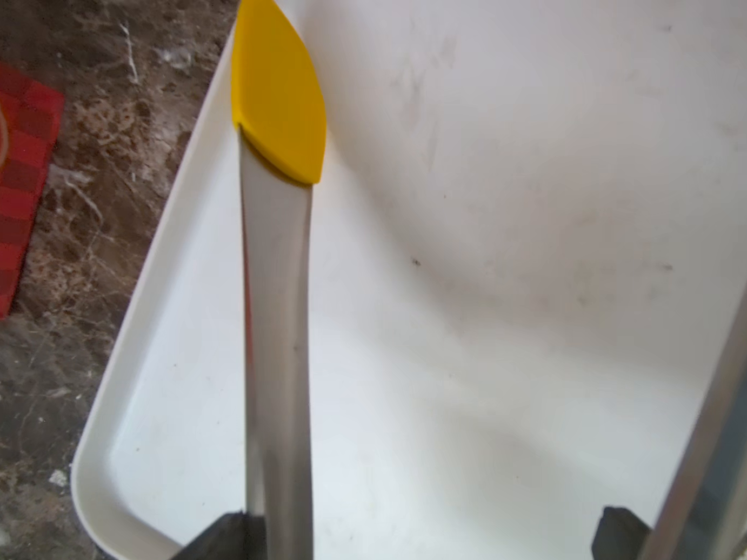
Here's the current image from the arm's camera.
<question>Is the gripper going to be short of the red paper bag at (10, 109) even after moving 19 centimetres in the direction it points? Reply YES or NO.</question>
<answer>NO</answer>
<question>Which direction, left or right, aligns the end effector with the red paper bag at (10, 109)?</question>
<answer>Left</answer>
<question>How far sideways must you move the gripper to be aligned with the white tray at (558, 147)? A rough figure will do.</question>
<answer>Right 5 centimetres</answer>
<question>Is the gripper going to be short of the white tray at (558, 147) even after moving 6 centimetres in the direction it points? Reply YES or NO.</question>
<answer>YES</answer>
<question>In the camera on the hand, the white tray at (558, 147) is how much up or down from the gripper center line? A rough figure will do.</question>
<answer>Up 8 centimetres</answer>
